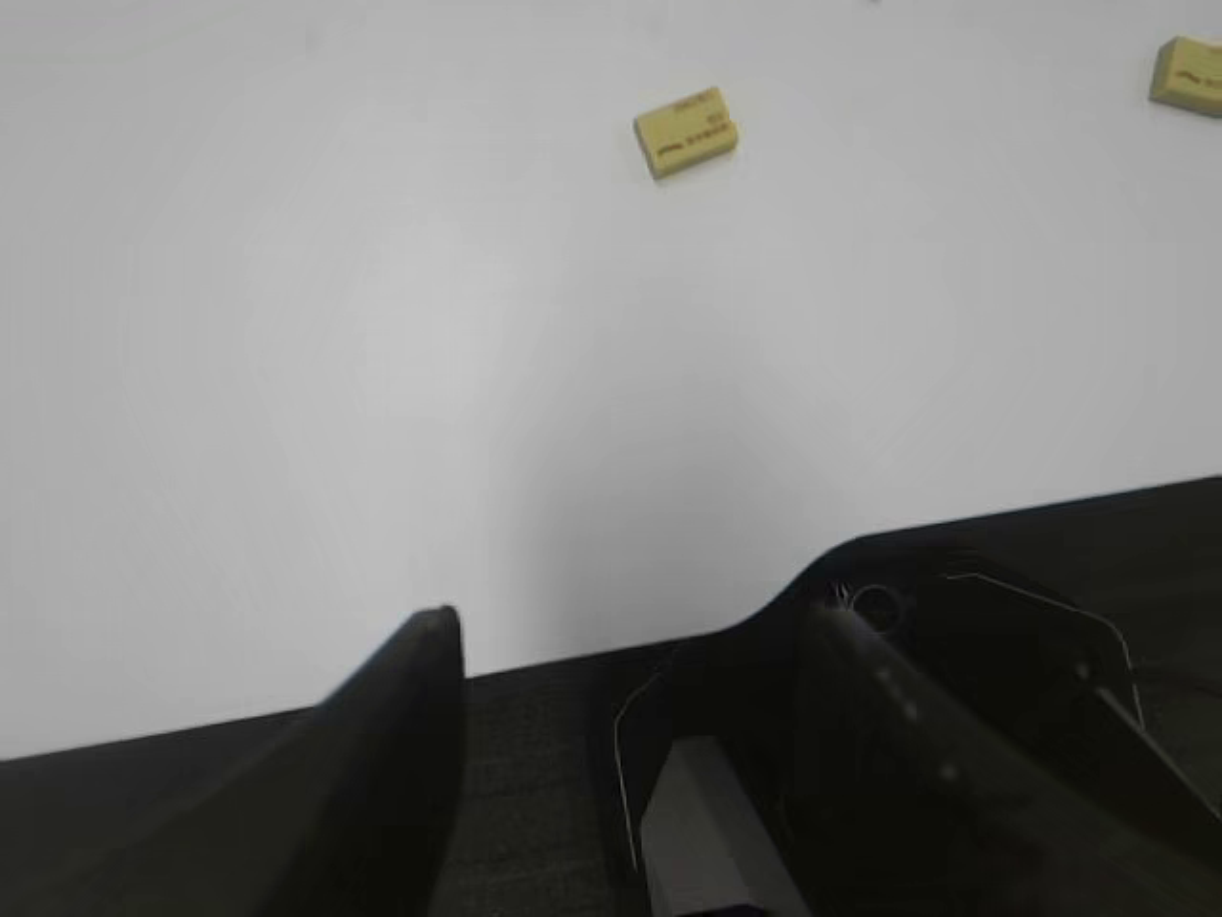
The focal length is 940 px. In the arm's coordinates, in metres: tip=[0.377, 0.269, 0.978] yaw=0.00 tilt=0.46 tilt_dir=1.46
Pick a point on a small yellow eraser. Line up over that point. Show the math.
Small yellow eraser: at (1190, 65)
Going straight down, the gripper lands at: (588, 579)
Offset right in the image ≈ 0.216 m
Offset up in the image ≈ 0.185 m
Image right, in the arm's axes = (cos(yaw), sin(yaw)) = (cos(0.00), sin(0.00)) = (1.000, 0.000)
Image up, in the arm's axes = (-sin(yaw), cos(yaw)) = (0.000, 1.000)
Move = offset right × image right + offset up × image up = 0.216 × (1.000, 0.000) + 0.185 × (0.000, 1.000) = (0.216, 0.185) m
New position = tip + move = (0.377, 0.269) + (0.216, 0.185) = (0.593, 0.454) m
Distance to move = √(0.216² + 0.185²) = 0.284 m
Already lined up (within 0.02 m)? 0.284 ≥ 0.02, so no
